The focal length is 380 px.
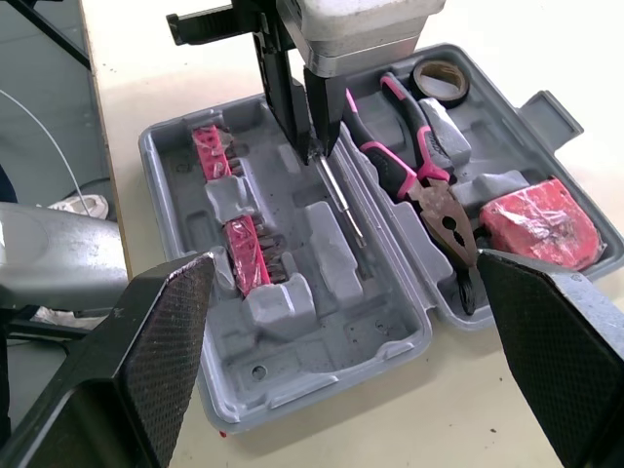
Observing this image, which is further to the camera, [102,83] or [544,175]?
[102,83]

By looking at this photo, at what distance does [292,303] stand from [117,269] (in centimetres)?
27.3

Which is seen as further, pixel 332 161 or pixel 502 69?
pixel 502 69

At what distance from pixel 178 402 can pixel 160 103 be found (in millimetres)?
274

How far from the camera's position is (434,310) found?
0.681 ft

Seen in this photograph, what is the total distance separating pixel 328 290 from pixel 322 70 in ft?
0.40

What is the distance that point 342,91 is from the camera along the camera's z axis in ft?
0.68

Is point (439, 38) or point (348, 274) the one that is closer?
point (348, 274)

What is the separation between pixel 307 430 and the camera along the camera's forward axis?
192 millimetres

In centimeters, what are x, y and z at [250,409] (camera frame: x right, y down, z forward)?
(-2.9, 8.1, 18.3)

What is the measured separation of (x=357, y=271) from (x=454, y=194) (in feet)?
0.27

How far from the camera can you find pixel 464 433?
7.41 inches

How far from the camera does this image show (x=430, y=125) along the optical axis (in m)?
0.26

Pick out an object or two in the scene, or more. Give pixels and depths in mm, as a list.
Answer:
- dark tape roll (441, 82): 286 mm
- thin screwdriver (342, 205): 230 mm

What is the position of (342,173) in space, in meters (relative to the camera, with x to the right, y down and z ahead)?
(0.020, -0.040, 0.238)

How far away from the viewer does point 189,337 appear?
0.08 meters

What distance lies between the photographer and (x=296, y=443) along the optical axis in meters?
0.19

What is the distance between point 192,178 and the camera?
0.25 metres
